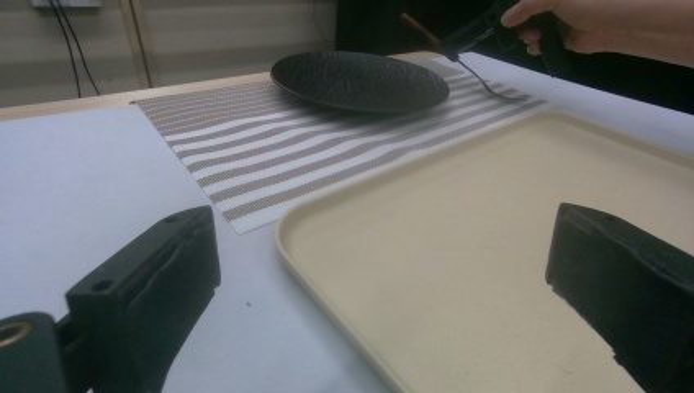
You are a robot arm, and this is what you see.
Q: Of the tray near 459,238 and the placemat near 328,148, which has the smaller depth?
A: tray
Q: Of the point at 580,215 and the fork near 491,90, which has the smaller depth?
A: point at 580,215
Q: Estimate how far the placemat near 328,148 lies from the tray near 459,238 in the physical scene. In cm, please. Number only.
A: 14.2
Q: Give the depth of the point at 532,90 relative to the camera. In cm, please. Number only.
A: 50.9
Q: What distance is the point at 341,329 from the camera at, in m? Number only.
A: 0.165
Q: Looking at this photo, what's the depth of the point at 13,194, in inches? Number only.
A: 9.1
